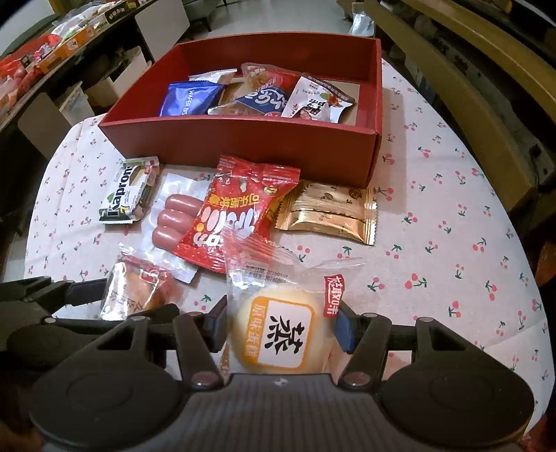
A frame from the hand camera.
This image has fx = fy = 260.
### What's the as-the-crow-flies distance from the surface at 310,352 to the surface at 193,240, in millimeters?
131 mm

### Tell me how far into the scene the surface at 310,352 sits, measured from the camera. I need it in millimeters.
113 mm

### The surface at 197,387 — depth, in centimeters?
5.3 cm

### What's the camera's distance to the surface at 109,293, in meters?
0.175 m

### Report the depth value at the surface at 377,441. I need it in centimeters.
3.5 cm

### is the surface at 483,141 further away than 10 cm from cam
Yes

